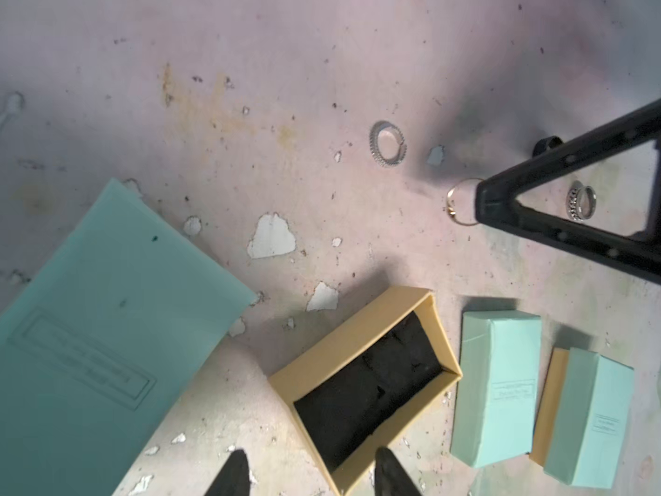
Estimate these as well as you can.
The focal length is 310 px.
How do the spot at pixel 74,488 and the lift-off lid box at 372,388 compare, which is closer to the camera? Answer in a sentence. Between the lift-off lid box at 372,388 and the spot at pixel 74,488, the nearer to the camera turns out to be the spot at pixel 74,488.
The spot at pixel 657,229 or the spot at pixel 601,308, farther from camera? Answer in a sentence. Of the spot at pixel 657,229 and the spot at pixel 601,308, the one sitting further away is the spot at pixel 601,308.
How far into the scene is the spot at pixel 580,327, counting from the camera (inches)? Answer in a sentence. From the lens, the spot at pixel 580,327 is about 9.6 inches away.
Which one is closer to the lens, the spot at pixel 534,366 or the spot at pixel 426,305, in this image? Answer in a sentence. Of the spot at pixel 534,366 and the spot at pixel 426,305, the shallower in depth is the spot at pixel 426,305.
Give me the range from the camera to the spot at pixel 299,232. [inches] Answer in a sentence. The camera depth at the spot at pixel 299,232 is 5.3 inches.
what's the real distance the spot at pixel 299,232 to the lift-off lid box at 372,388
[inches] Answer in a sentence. The straight-line distance between the spot at pixel 299,232 and the lift-off lid box at 372,388 is 2.8 inches.
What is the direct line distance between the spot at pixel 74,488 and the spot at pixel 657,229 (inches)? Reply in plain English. Straight-line distance, the spot at pixel 74,488 to the spot at pixel 657,229: 7.3 inches.
